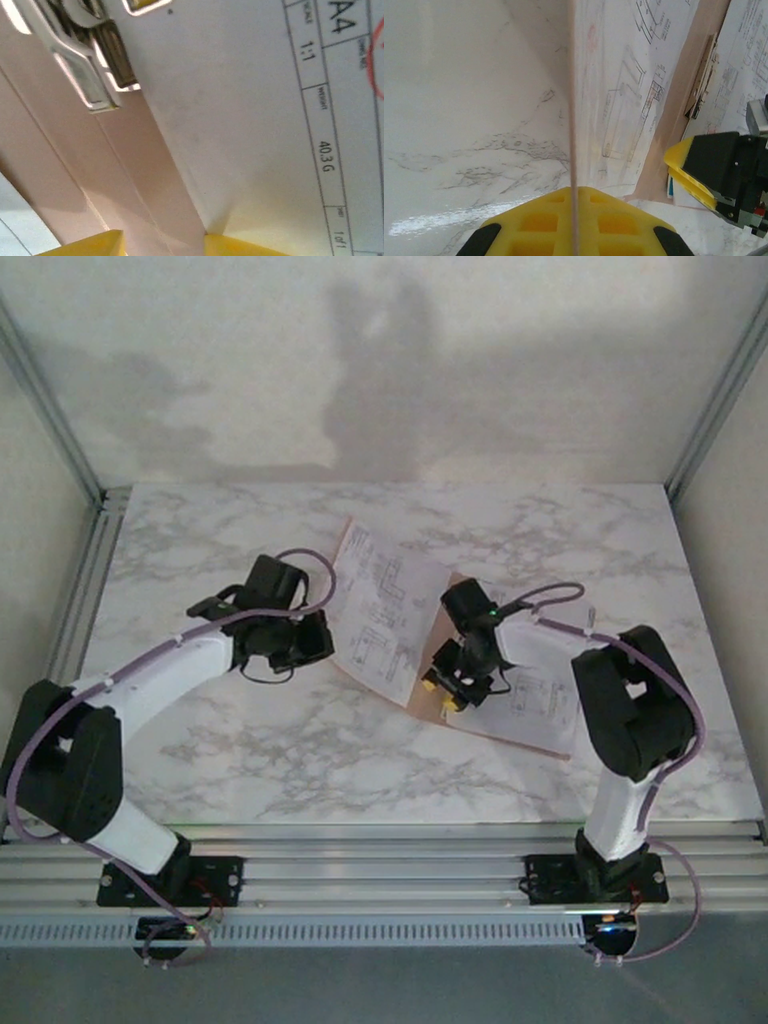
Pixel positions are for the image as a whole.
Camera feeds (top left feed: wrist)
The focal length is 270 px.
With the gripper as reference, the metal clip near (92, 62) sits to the left.
